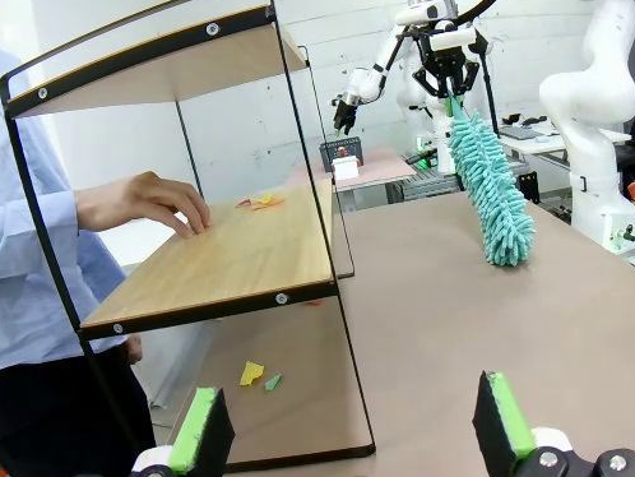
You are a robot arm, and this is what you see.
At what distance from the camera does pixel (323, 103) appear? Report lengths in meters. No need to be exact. Roughly 3.40 meters.
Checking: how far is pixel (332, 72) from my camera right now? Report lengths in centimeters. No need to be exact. Depth: 336 centimeters.
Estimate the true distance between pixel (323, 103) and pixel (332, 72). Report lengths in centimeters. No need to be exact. It comes to 26 centimeters.
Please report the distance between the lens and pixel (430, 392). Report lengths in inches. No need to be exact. Depth: 16 inches.
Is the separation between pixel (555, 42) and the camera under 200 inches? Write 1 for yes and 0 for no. 1
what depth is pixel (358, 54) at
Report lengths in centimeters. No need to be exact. I'd say 332 centimeters.
